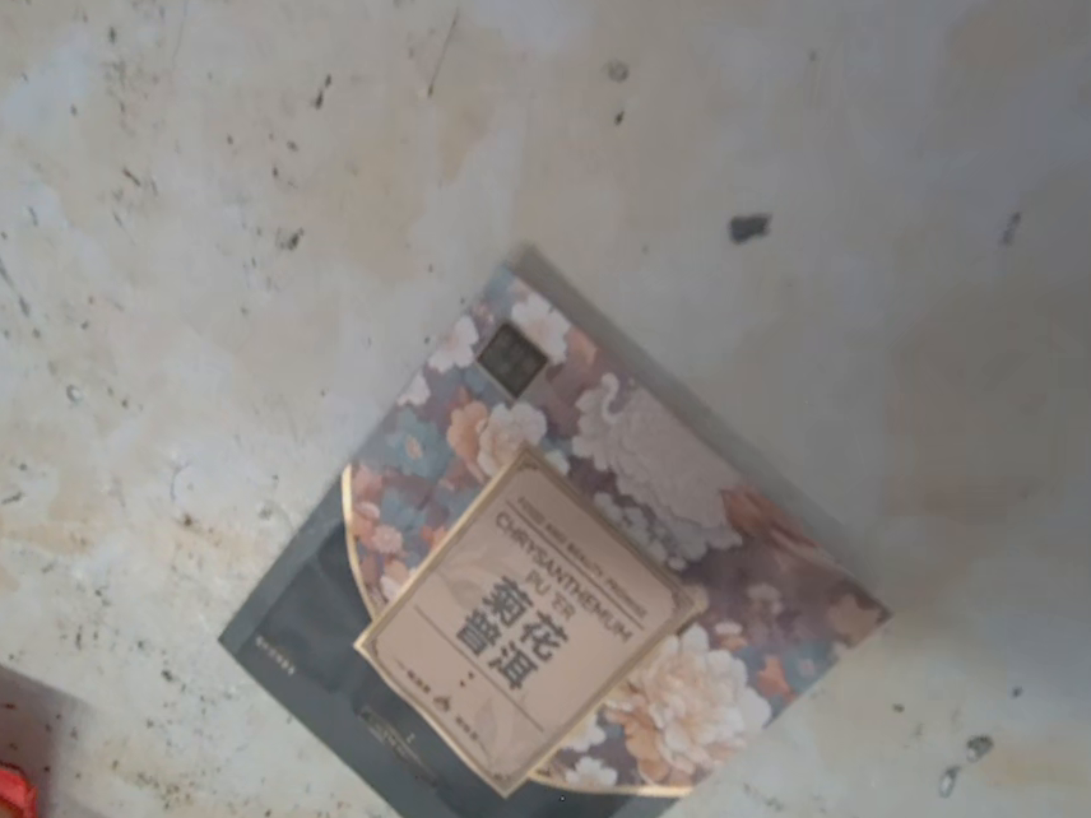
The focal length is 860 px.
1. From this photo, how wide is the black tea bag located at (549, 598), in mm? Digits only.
87
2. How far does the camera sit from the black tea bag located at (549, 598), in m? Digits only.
0.15
